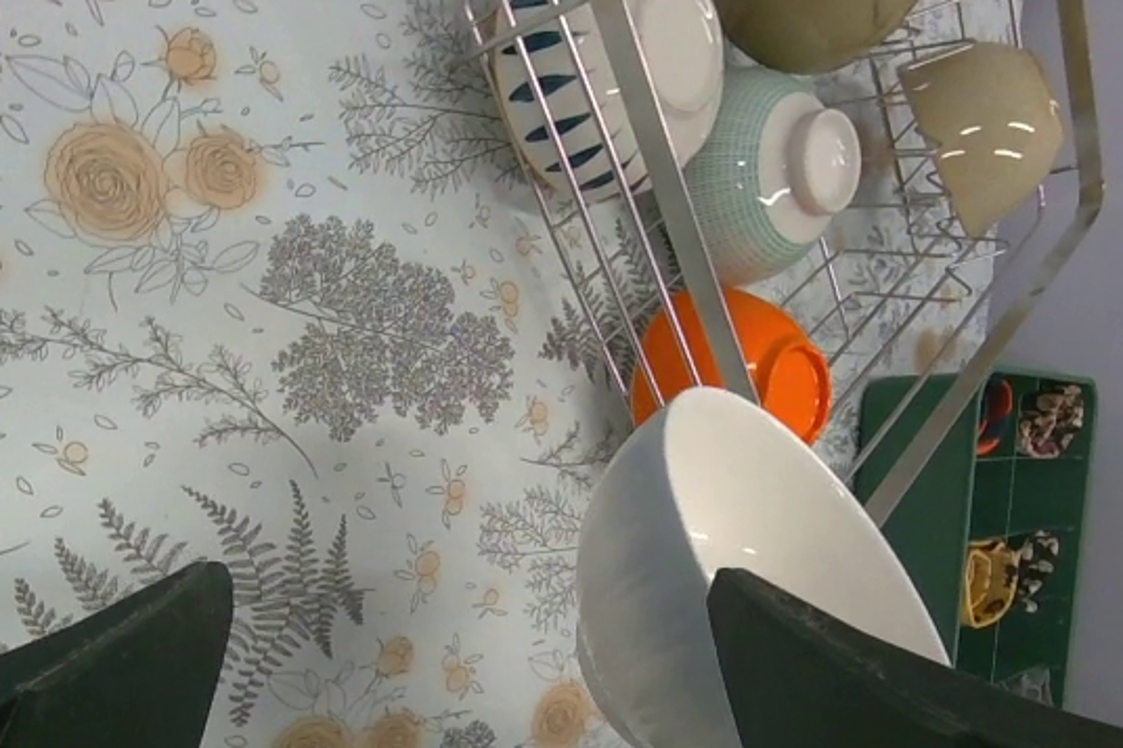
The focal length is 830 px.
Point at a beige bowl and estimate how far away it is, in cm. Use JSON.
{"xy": [983, 103], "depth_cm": 45.1}
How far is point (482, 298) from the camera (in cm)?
37.8
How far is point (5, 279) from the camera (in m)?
0.262
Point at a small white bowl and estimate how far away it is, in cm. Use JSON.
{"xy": [671, 5], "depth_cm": 32.1}
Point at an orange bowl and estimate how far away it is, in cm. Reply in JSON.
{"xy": [788, 369], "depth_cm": 39.4}
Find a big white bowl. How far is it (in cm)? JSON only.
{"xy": [713, 487], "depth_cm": 24.2}
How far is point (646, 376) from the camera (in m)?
0.372
